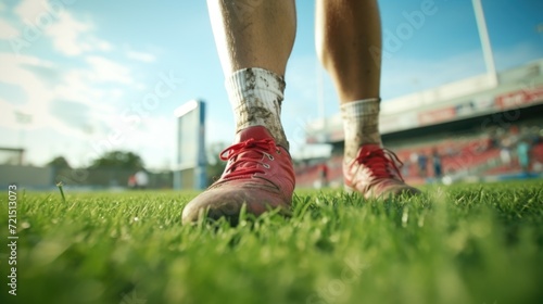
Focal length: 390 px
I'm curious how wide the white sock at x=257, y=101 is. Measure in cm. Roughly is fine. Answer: 9
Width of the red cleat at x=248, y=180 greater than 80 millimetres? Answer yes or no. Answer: Yes
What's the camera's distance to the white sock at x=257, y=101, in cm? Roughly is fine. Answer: 59
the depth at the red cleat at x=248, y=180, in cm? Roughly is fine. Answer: 52
